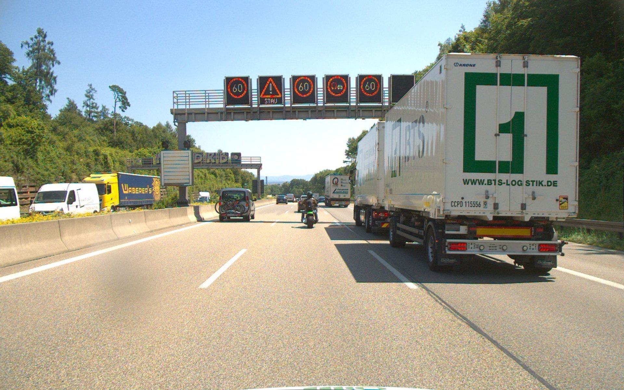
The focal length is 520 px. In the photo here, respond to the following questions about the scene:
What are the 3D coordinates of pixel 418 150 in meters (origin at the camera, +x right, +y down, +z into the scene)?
(2.34, -0.91, 12.06)

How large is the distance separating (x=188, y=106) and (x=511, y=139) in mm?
24756

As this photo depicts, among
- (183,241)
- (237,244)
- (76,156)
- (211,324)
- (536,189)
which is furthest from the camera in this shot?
(76,156)

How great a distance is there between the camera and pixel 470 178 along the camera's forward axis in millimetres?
9114

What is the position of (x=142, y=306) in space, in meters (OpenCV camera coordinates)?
(-2.37, 1.49, 7.15)

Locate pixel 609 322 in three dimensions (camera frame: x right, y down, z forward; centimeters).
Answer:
(362, 155, 650)

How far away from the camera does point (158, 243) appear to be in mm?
16534

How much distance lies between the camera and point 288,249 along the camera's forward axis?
1507cm

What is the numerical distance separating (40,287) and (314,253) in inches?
267

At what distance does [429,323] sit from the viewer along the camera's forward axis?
6.38m

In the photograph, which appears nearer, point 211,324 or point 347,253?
point 211,324

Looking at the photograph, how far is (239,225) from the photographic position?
1055 inches

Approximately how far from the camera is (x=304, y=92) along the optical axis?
30231 mm

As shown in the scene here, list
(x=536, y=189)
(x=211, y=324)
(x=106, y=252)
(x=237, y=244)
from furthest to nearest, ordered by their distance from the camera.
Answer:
1. (x=237, y=244)
2. (x=106, y=252)
3. (x=536, y=189)
4. (x=211, y=324)

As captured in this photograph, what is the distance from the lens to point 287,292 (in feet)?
27.3

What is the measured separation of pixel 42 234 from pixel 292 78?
1980 cm

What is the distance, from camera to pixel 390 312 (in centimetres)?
697

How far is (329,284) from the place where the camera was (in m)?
9.05

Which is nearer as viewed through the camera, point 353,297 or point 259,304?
point 259,304

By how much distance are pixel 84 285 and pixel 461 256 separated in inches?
260

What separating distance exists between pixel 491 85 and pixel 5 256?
1007 cm

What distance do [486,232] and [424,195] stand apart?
7.87 ft

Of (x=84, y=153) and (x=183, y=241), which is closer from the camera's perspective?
(x=183, y=241)
